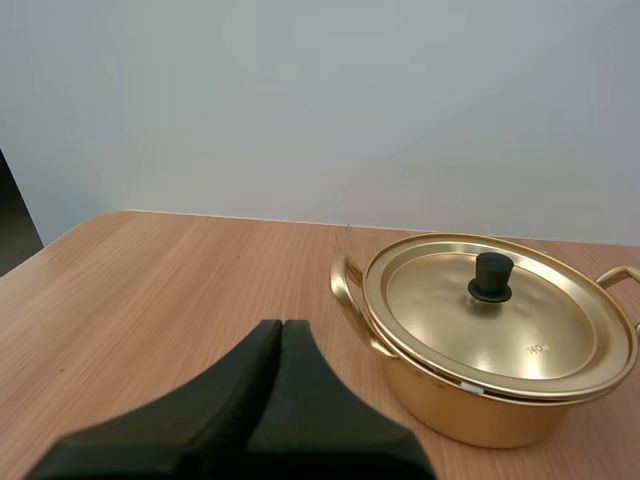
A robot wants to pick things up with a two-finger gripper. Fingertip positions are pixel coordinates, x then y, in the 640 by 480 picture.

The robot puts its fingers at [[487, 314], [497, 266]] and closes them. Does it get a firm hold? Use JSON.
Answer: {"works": true}

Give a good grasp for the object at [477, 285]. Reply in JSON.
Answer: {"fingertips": [[451, 282], [526, 305]]}

